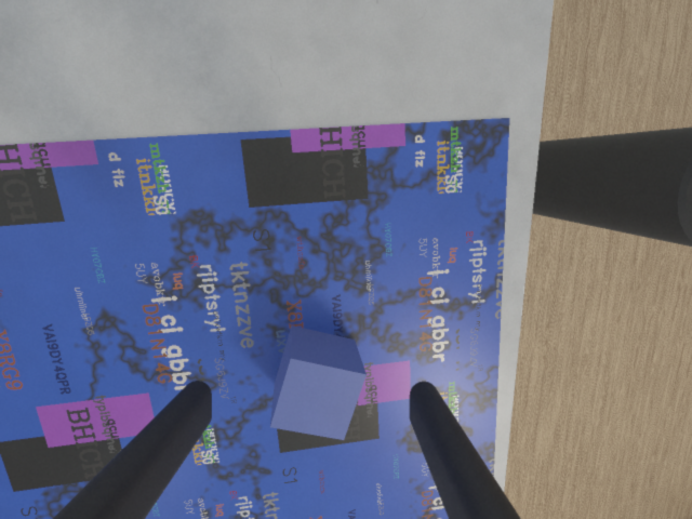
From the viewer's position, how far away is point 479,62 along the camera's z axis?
9.44 inches

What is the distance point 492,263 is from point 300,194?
0.146m

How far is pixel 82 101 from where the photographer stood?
0.712ft

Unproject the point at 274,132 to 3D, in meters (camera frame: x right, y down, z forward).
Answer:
(-0.044, -0.078, 0.233)

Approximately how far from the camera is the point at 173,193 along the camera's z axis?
0.234 m

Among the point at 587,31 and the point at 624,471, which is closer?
the point at 587,31

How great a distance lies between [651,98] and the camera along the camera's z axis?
3.697 ft

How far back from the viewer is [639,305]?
1300mm

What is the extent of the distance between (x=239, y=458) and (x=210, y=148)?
0.741 feet

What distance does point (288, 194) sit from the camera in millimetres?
244

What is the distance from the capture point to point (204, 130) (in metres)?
0.229

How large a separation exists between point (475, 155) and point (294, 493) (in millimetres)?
290

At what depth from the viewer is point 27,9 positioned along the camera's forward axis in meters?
0.203

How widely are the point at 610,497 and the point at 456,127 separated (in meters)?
1.901

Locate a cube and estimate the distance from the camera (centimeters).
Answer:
[317, 384], 22.7 centimeters

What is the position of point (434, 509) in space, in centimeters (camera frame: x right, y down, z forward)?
(7.5, 21.4, 32.3)

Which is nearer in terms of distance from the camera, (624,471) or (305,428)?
(305,428)
